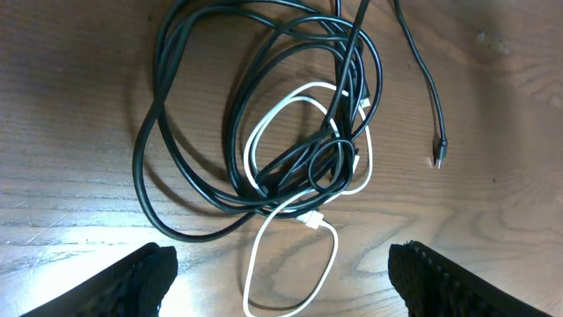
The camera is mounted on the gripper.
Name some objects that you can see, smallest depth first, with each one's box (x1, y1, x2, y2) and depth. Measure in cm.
1. white cable: [243, 82, 373, 203]; 20.7 cm
2. black cable: [132, 0, 383, 242]; 23.5 cm
3. black cable: [394, 0, 448, 168]; 32.6 cm

